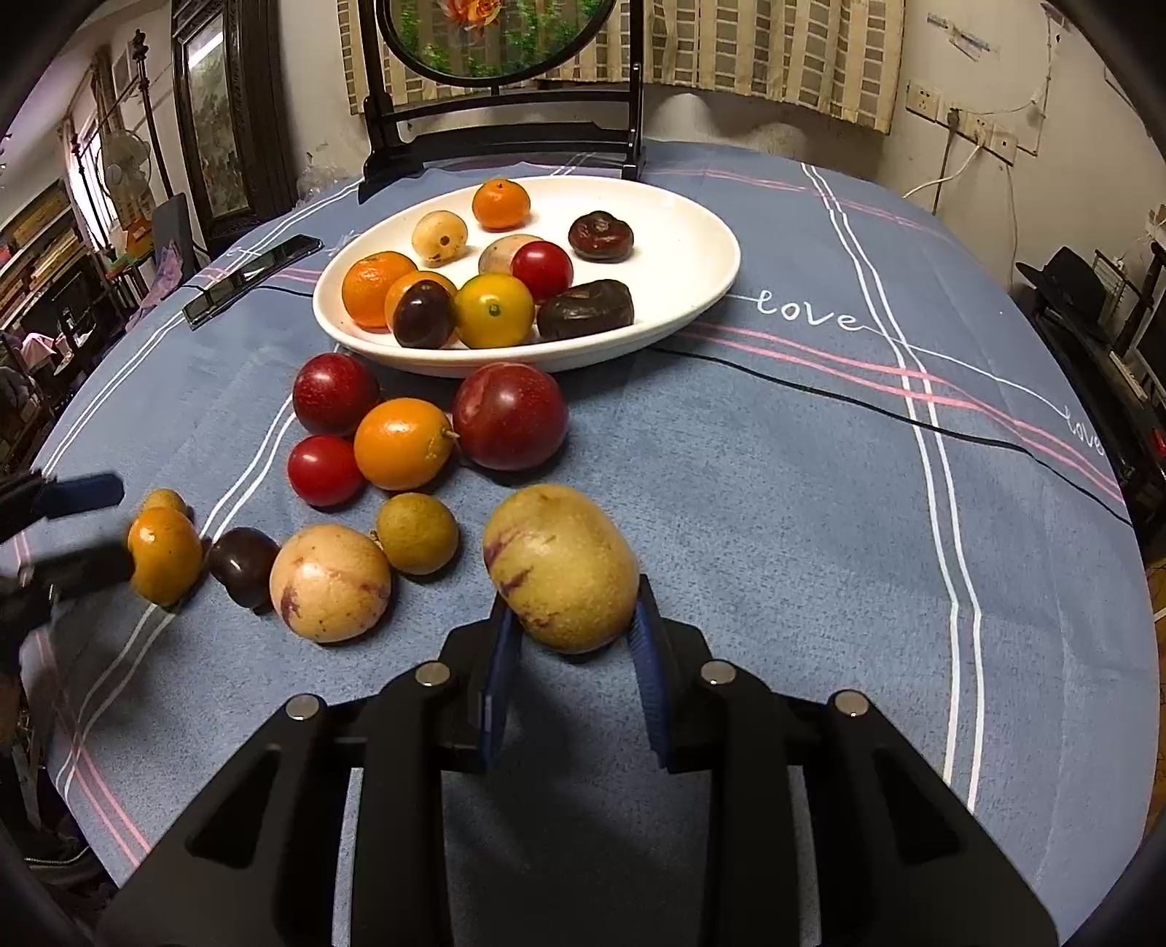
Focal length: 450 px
- In normalised coordinates running from -1 at the left edge to +1 at the right edge, is the orange fruit at pixel (402, 445)'s horizontal coordinate positive or negative?
- negative
- Suppose a depth-based mist overlay is applied to the picture. Which of the orange fruit at pixel (402, 445) or the pale yellow fruit at pixel (560, 564) would be hidden more by the mist?
- the orange fruit
- Suppose the robot wants the cloth at pixel (836, 544) dead centre in its view. Should it rotate the camera right or left?
- right
- To get the orange fruit at pixel (402, 445) more centred, should the arm rotate the camera a bit left?
- yes
- With only the camera's flash as light, would the pale yellow fruit at pixel (560, 564) receive more flash light than the orange fruit at pixel (402, 445)?
- yes
